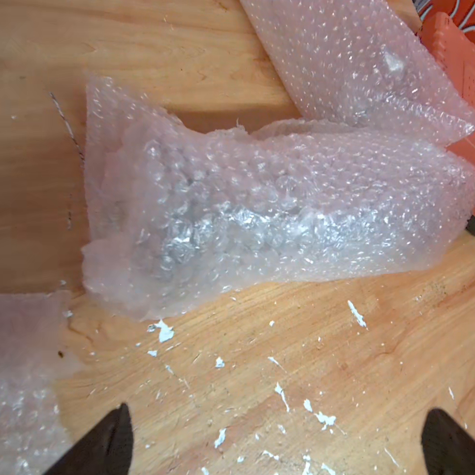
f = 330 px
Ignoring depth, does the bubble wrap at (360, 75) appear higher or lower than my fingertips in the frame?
higher
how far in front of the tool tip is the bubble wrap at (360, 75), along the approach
23.5 centimeters
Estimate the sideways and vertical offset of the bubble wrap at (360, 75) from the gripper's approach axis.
right by 6.6 centimeters / up by 8.0 centimeters
